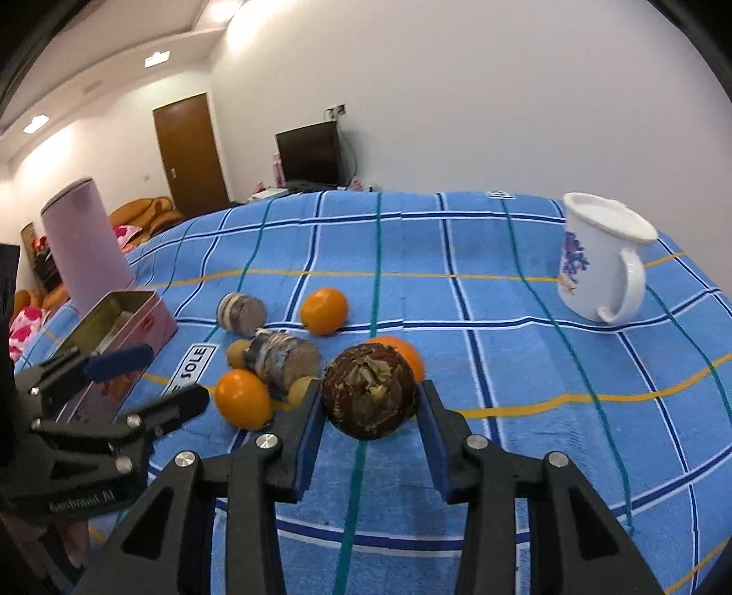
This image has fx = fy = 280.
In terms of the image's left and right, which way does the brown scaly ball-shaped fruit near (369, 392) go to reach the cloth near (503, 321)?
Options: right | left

right

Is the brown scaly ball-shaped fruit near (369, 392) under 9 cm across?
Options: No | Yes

Yes

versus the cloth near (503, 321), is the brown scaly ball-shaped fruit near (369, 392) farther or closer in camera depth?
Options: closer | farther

closer

